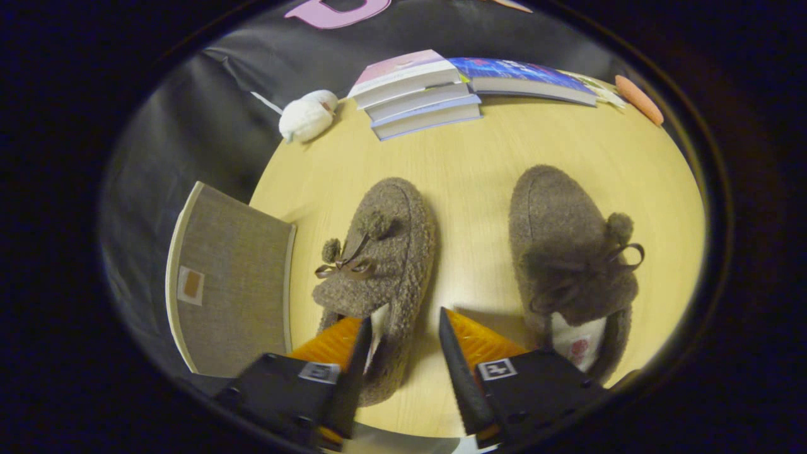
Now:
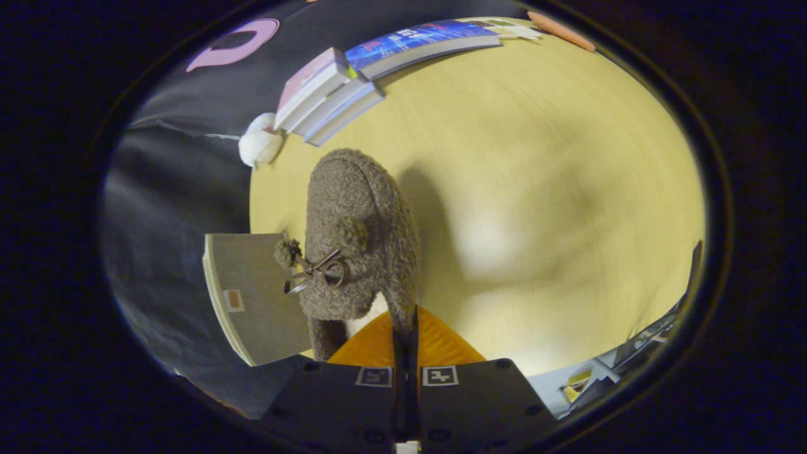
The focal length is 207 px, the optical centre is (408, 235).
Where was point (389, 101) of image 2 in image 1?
[486, 121]
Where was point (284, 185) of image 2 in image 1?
[314, 170]
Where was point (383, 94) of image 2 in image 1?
[481, 113]
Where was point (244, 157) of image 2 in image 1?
[282, 125]
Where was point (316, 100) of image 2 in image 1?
[412, 87]
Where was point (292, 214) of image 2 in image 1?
[313, 207]
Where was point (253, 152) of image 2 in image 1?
[295, 122]
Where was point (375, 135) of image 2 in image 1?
[465, 149]
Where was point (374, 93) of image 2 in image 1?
[475, 107]
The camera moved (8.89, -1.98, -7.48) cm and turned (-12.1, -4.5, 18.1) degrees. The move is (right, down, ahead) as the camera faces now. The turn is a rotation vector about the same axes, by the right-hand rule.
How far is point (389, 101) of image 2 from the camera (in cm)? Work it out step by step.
Same point in image 1: (486, 121)
Lens distortion: too large to triangulate
Depth ≈ 26.2 cm
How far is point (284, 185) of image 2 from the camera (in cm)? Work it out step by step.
Same point in image 1: (314, 170)
Lens distortion: too large to triangulate
Depth ≈ 39.9 cm
